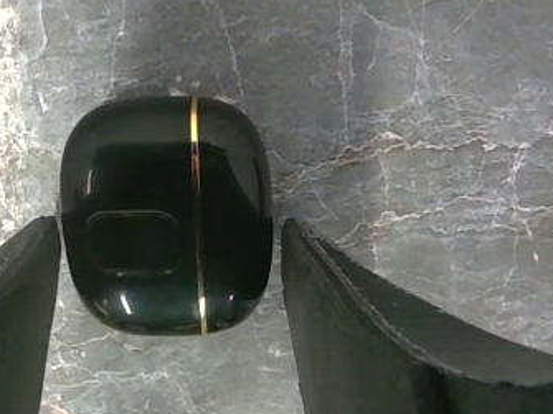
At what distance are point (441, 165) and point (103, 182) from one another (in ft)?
0.252

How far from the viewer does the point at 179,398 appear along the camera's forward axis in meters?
0.172

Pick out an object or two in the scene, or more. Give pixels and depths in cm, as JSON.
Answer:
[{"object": "charging case", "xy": [169, 213], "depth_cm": 13.3}]

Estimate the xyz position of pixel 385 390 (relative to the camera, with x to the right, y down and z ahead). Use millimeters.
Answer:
(13, 22, 82)

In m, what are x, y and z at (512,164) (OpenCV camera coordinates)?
(0.053, -0.010, 0.155)

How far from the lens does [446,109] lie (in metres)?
0.149

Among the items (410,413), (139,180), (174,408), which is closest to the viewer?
(410,413)

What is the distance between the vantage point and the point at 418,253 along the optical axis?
6.37 inches

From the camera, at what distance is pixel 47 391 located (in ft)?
0.555

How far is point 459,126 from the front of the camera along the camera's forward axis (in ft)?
0.495

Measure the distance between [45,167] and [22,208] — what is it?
0.012 metres

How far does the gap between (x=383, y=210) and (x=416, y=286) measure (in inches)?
0.86

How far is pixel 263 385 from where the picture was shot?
173 mm

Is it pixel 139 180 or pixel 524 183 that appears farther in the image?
pixel 524 183

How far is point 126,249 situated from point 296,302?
0.121ft

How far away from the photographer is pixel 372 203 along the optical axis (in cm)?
15.6

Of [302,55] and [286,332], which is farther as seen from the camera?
[286,332]

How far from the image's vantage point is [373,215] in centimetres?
15.7
